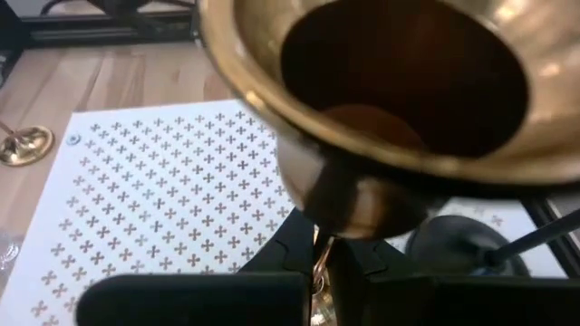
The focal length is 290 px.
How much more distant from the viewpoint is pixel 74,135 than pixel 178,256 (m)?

roughly 0.045m

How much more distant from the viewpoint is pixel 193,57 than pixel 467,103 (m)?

roughly 0.430m

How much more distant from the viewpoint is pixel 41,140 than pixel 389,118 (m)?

roughly 0.321m

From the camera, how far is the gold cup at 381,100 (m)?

roughly 0.080m

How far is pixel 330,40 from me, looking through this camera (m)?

roughly 0.074m

